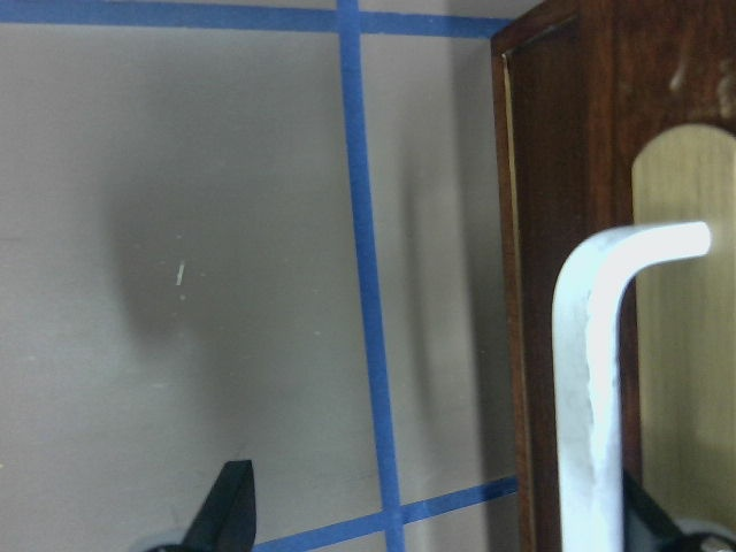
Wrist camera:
In camera coordinates, pixel (711, 122) has a depth of 15.3 centimeters.
Comparing how far the metal handle at (587, 380) and pixel (462, 113) are from the camera, the farther is pixel (462, 113).
Given pixel (469, 488) and pixel (581, 337), the farther one from the lens is pixel (469, 488).
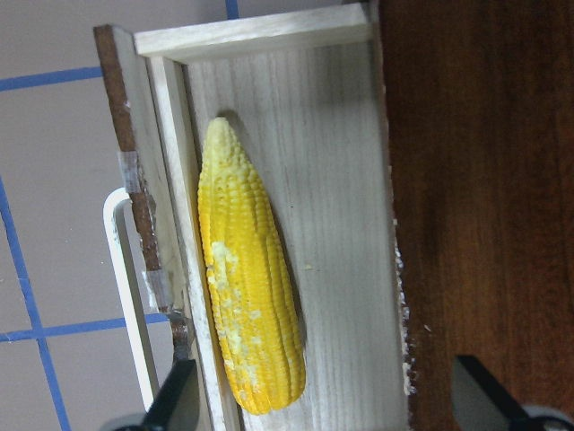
In camera coordinates, the corn at (251, 305) has a depth of 25.7 centimeters.
Comparing how far the pulled-out drawer at (341, 179) and pixel (425, 104) are from the camera, the farther is the pulled-out drawer at (341, 179).
Given pixel (366, 405) and pixel (98, 115), the farther one from the lens is pixel (98, 115).
